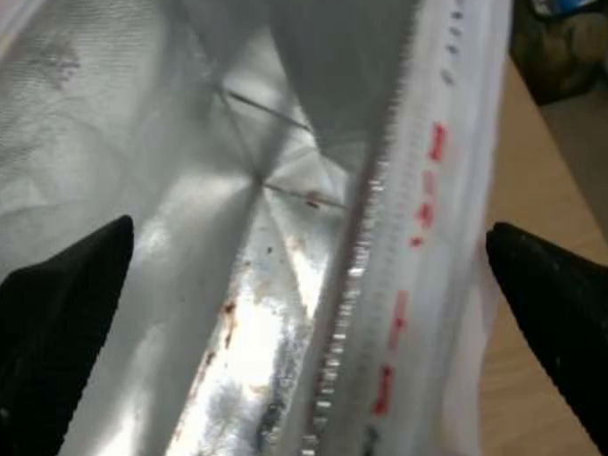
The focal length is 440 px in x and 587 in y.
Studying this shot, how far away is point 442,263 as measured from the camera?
107mm

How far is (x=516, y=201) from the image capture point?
0.40 m

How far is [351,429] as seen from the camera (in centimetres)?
9.5

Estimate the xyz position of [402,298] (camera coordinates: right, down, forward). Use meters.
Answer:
(0.023, 0.012, 0.103)

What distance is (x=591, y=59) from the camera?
47.71 inches

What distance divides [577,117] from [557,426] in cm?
112.7

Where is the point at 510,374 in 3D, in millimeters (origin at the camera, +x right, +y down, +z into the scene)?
(157, 84, 343)

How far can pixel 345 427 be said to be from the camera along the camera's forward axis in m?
0.09

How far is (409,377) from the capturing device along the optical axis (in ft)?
0.33

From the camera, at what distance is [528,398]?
0.33 m

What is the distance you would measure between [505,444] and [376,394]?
0.28m

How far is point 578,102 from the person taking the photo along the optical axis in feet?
4.11

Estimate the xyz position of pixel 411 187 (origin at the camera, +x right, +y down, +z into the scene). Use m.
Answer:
(0.026, -0.007, 0.108)

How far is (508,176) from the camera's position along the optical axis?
16.20 inches
